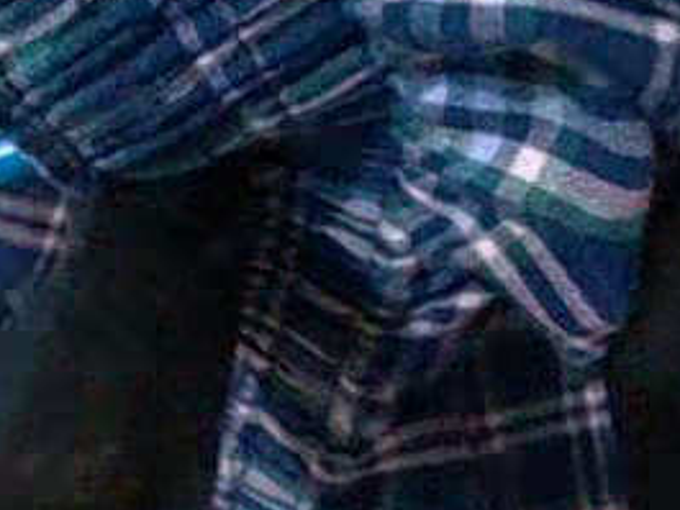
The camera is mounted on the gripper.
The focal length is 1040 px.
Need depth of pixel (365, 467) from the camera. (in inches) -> ~4.1 inches
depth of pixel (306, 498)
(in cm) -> ~10.5 centimetres
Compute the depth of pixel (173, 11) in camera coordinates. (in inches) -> ~2.8 inches
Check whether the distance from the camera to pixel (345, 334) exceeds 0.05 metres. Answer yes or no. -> yes
